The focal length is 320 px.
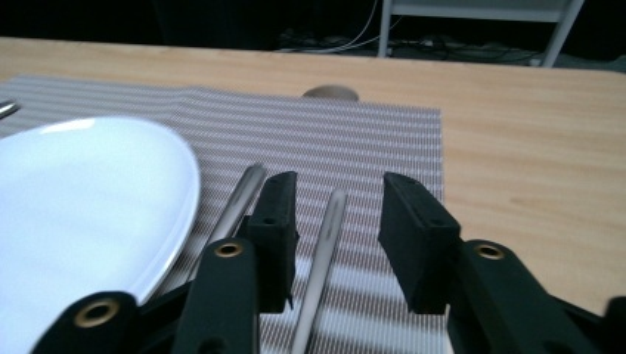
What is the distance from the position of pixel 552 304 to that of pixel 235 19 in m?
1.512

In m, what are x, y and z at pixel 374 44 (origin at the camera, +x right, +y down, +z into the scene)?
(0.341, -0.727, 1.764)

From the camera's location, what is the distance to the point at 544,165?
0.201 metres

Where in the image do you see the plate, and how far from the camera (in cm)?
(81, 199), 20.0 cm

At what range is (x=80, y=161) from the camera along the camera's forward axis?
0.225 m

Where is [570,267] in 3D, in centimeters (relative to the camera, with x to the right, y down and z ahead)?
(12.4, 4.4, 15.2)

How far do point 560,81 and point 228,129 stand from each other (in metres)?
0.280

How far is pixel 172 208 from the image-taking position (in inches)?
7.14

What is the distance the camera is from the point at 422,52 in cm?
168.3

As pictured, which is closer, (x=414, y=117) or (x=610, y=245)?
(x=610, y=245)

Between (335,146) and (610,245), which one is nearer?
(610,245)

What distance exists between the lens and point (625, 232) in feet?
0.538

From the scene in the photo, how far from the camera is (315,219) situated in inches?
7.20

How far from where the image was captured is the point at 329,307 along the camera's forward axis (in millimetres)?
146

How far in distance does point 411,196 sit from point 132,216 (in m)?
0.166

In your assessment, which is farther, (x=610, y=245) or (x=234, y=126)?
(x=234, y=126)

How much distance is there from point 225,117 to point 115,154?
8.4 centimetres

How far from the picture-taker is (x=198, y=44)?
4.546ft
